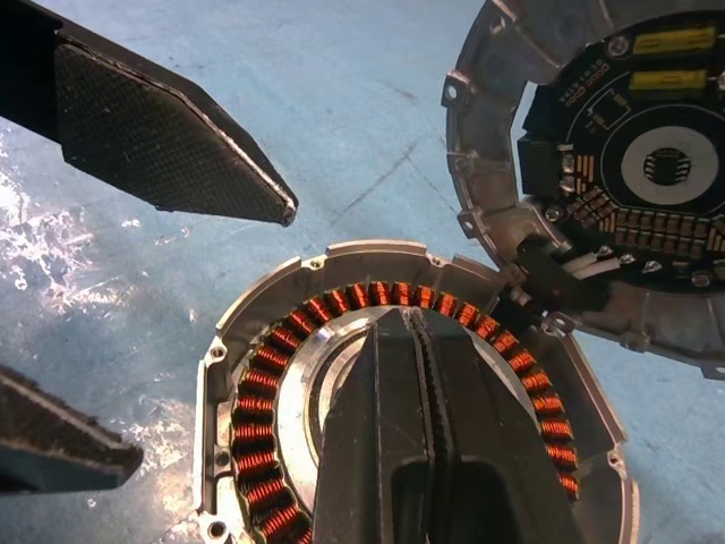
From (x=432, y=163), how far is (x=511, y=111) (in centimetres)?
11.5

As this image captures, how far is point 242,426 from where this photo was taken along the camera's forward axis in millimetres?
95

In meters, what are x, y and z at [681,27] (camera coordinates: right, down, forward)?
(0.055, -0.042, 0.075)

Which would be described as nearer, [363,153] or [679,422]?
[679,422]

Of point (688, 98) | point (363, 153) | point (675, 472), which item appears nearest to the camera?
point (688, 98)

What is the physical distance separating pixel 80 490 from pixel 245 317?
0.053 metres

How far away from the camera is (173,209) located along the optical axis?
0.101 m

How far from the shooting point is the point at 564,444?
107mm

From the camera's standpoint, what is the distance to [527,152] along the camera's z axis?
103 mm

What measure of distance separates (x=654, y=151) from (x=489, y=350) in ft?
0.195

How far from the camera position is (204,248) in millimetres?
156

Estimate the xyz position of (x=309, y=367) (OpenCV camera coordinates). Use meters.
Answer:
(-0.011, 0.021, 0.101)

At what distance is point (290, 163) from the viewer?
192 millimetres

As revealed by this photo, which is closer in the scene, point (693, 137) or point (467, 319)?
point (693, 137)

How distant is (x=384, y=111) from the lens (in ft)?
0.764

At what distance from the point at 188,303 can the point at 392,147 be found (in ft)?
0.402

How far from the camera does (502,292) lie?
4.94 inches

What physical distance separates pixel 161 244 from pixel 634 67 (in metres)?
0.142

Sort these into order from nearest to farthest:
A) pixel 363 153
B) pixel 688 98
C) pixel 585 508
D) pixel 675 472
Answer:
pixel 688 98
pixel 585 508
pixel 675 472
pixel 363 153

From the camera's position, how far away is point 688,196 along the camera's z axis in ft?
0.289

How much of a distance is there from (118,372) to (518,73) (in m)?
0.127

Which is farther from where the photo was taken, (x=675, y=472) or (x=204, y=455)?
(x=675, y=472)

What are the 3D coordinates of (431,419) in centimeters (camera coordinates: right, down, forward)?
(1.1, 2.1, 6.3)
